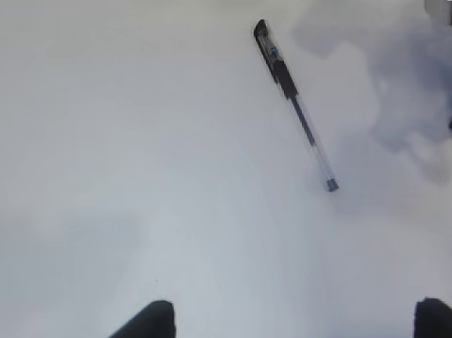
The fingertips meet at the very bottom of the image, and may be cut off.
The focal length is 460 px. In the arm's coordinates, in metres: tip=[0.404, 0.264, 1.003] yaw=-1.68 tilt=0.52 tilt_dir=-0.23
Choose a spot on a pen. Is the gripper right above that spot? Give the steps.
Pen: at (271, 54)
Going straight down, the gripper lands at: (271, 298)
Gap right in the image ~ -0.002 m
Gap up in the image ~ 0.194 m
Image right, in the arm's axes = (cos(yaw), sin(yaw)) = (cos(-1.68), sin(-1.68)) = (-0.109, -0.994)
Image up, in the arm's axes = (-sin(yaw), cos(yaw)) = (0.994, -0.109)
Move = gap right * image right + gap up * image up = -0.002 * (-0.109, -0.994) + 0.194 * (0.994, -0.109) = (0.193, -0.019) m
New position = tip + move = (0.404, 0.264) + (0.193, -0.019) = (0.597, 0.245) m
Distance to move = sqrt(0.193**2 + (-0.019)**2) = 0.194 m
Lined up (within 0.02 m)? 0.194 >= 0.02, so no
